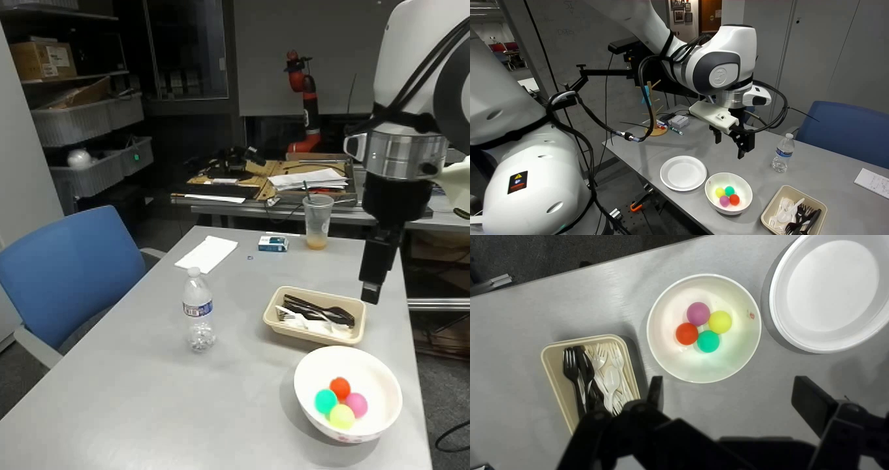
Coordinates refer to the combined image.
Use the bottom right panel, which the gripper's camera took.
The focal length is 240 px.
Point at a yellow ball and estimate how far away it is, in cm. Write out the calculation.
Pixel: (720, 322)
Endpoints: (708, 322), (732, 322)
Apparent size = 732 - 708 = 24 px
True size ≈ 4.0 cm
Depth = focal length * true size / apparent size = 240 * 4.0 / 24 = 40.0 cm
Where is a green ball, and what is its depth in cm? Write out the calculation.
Pixel: (708, 341)
Endpoints: (696, 341), (720, 341)
Apparent size = 720 - 696 = 24 px
True size ≈ 4.1 cm
Depth = focal length * true size / apparent size = 240 * 4.1 / 24 = 41.0 cm
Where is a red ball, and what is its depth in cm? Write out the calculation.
Pixel: (687, 333)
Endpoints: (677, 328), (696, 340)
Apparent size = sqrt((696 - 677)^2 + (340 - 328)^2) = 22 px
True size ≈ 4.1 cm
Depth = focal length * true size / apparent size = 240 * 4.1 / 22 = 44.7 cm
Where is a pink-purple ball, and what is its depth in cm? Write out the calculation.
Pixel: (698, 314)
Endpoints: (693, 324), (703, 303)
Apparent size = sqrt((703 - 693)^2 + (324 - 303)^2) = 23 px
True size ≈ 4.0 cm
Depth = focal length * true size / apparent size = 240 * 4.0 / 23 = 41.7 cm
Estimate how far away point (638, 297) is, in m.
0.43
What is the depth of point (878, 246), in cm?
37.8
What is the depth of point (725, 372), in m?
0.41
